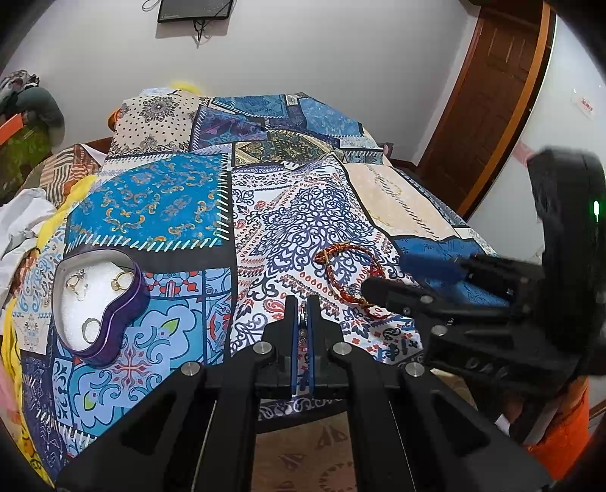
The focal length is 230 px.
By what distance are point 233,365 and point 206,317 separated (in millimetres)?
119

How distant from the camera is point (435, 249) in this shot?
23.7 cm

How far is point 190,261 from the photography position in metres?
0.21

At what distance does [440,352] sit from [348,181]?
10.33 inches

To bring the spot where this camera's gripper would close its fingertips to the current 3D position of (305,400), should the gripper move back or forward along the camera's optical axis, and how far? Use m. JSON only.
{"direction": "back", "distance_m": 0.026}

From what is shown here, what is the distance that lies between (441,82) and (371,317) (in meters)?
2.28

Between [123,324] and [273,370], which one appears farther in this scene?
[123,324]

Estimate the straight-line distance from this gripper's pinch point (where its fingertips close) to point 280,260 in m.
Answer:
0.06

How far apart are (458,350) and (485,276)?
9.0 cm

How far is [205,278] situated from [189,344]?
6.7cm

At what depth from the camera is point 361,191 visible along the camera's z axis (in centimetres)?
30.4

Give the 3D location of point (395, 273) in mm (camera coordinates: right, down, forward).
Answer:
(84, 26, 200)

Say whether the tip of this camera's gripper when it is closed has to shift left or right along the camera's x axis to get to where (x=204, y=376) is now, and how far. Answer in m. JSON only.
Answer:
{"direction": "left", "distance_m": 0.032}

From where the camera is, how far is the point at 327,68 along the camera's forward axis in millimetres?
1191

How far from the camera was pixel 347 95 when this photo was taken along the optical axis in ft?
4.57

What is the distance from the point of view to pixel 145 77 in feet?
2.73

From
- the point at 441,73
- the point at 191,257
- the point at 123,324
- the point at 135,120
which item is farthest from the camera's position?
the point at 441,73

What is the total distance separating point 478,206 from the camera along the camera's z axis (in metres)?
1.02

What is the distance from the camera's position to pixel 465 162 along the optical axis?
4.775 ft

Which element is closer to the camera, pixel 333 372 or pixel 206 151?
pixel 333 372

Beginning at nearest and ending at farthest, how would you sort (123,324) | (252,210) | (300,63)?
(123,324) < (252,210) < (300,63)

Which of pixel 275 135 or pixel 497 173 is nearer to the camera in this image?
pixel 275 135

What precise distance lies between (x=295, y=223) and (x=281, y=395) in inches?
6.51

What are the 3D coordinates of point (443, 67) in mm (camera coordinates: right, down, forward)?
(1216, -1540, 1297)

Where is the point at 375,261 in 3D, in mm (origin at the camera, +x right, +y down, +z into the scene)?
(64, 15, 204)

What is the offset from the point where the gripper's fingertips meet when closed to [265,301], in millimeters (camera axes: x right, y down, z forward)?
(-26, 5, 26)

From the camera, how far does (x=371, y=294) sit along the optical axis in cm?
14.9
